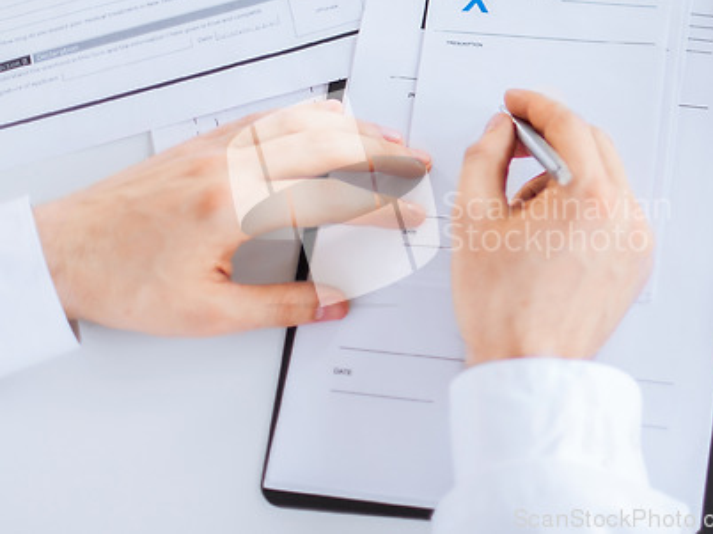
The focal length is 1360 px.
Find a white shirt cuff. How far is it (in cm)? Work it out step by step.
Location: (547, 417)
Edge pixels: (453, 414), (639, 421)
Size in the image = sqrt((639 - 453)^2 + (421 - 414)^2) = 186 px
Actual size ≈ 8.9 cm
Distance = focal length * actual size / size in the image = 1360 * 8.9 / 186 = 65.1 cm
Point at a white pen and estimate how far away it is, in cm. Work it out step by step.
Location: (540, 149)
Edge pixels: (502, 107), (568, 183)
Size in the image = sqrt((568 - 502)^2 + (183 - 107)^2) = 101 px
Actual size ≈ 5.2 cm
Distance = focal length * actual size / size in the image = 1360 * 5.2 / 101 = 70.0 cm
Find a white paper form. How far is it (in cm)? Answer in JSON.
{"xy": [628, 348], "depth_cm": 71.2}
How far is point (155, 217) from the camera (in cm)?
73.7
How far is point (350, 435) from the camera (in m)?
0.713
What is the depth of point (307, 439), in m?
0.716
